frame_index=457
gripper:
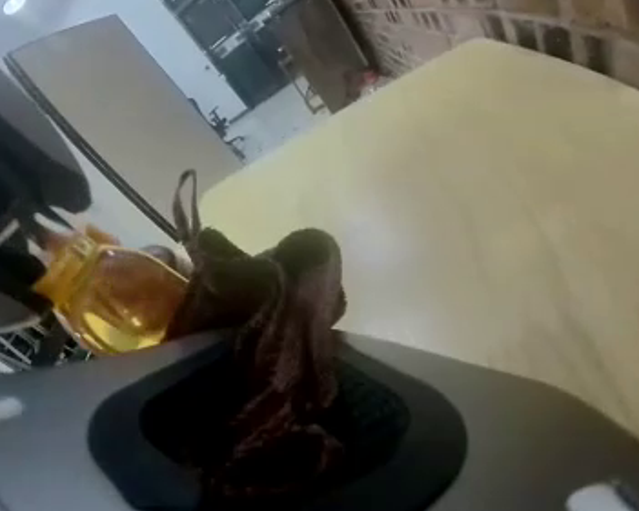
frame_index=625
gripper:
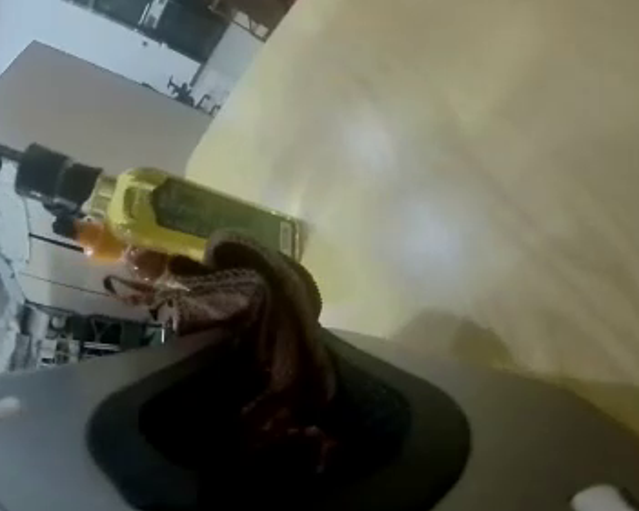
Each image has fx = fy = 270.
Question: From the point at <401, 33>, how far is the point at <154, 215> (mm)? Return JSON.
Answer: {"value_mm": 241}

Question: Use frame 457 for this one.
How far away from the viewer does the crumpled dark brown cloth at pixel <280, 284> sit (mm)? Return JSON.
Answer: {"value_mm": 100}

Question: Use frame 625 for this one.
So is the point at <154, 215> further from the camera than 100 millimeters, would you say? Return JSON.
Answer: {"value": true}

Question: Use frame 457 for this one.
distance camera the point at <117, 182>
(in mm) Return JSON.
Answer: {"value_mm": 1224}

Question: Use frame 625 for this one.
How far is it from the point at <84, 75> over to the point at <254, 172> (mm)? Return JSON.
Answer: {"value_mm": 2002}

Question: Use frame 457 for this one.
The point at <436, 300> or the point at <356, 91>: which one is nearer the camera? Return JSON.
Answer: {"value": "point at <436, 300>"}

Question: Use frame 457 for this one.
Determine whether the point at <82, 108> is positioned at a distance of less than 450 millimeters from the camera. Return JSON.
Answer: {"value": false}

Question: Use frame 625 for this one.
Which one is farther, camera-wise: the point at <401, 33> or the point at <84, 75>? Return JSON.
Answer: {"value": "point at <84, 75>"}

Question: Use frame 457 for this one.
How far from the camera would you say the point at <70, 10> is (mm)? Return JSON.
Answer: {"value_mm": 2575}

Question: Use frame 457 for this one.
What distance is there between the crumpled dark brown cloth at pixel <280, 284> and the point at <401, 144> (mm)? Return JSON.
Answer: {"value_mm": 250}

